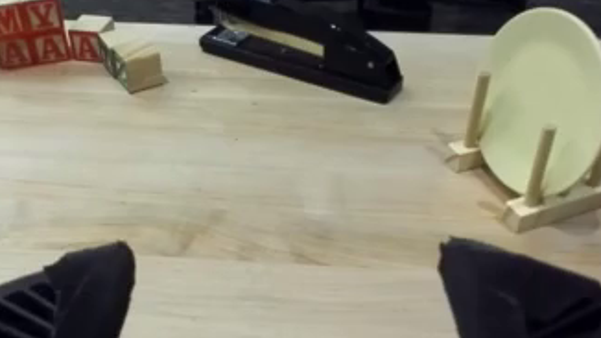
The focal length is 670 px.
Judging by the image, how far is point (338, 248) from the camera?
41.1cm

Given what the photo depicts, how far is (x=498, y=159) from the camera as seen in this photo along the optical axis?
18.03 inches

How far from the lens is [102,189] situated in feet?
1.481

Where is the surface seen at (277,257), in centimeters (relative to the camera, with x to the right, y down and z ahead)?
(-1.4, 5.3, 40.2)

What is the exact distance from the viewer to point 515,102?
17.45 inches

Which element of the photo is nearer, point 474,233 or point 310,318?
point 310,318

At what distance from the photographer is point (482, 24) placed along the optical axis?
101.53 inches

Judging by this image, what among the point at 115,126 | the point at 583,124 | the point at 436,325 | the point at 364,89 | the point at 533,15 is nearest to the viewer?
the point at 436,325

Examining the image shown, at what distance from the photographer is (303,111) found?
53.5 cm

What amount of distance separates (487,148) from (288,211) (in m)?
0.145

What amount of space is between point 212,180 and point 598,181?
0.253 m

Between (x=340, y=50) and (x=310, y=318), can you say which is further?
(x=340, y=50)

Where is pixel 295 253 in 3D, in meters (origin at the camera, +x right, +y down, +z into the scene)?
(-0.003, 0.051, 0.406)

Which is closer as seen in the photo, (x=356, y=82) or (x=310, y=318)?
(x=310, y=318)

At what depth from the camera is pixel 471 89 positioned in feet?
1.858

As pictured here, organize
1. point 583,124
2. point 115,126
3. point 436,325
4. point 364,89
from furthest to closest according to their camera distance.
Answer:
point 364,89, point 115,126, point 583,124, point 436,325

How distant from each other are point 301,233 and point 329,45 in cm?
18.9

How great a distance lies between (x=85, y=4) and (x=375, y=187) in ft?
8.305

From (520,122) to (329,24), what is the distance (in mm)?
182

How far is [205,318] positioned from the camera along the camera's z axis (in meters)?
0.364

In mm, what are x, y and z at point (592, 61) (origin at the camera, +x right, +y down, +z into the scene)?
(161, -59, 381)

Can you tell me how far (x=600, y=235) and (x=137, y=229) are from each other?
290 millimetres

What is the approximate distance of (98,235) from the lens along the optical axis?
0.416 m
